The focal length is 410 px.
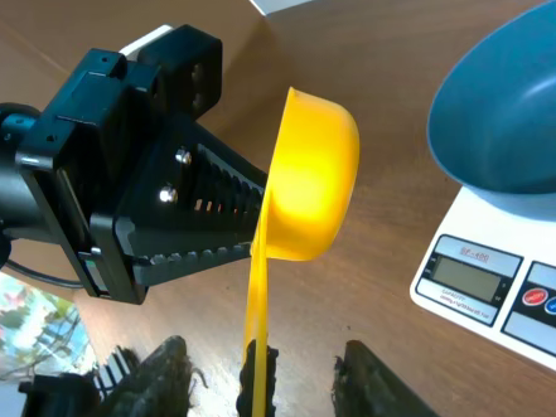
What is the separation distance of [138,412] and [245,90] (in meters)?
0.835

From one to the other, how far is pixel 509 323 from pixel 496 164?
124 mm

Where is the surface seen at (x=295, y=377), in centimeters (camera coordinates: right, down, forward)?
(1.7, 16.4, 39.6)

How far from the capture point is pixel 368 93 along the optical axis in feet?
1.843

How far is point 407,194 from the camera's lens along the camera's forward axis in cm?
42.6

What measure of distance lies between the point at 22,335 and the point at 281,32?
2.401m

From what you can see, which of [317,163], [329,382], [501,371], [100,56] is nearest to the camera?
[317,163]

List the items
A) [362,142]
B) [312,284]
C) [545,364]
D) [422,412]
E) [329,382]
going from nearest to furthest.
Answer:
[422,412] < [545,364] < [329,382] < [312,284] < [362,142]

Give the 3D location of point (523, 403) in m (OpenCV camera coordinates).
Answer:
(0.162, 0.128, 0.271)

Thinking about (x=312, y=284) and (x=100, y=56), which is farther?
(x=312, y=284)

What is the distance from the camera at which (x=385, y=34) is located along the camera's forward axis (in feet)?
2.020

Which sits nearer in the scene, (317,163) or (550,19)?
(317,163)

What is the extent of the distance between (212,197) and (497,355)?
0.244 meters

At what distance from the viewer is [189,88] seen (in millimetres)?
215

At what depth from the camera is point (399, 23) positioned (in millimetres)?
607

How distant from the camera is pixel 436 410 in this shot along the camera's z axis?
30.2 centimetres

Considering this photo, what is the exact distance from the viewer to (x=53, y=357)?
2439mm

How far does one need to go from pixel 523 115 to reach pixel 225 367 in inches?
15.30

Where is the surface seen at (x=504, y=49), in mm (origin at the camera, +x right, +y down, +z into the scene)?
(177, -124, 322)

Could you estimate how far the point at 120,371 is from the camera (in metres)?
0.567

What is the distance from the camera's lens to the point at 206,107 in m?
0.239

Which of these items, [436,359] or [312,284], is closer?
[436,359]

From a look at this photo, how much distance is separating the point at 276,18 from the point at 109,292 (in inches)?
35.82
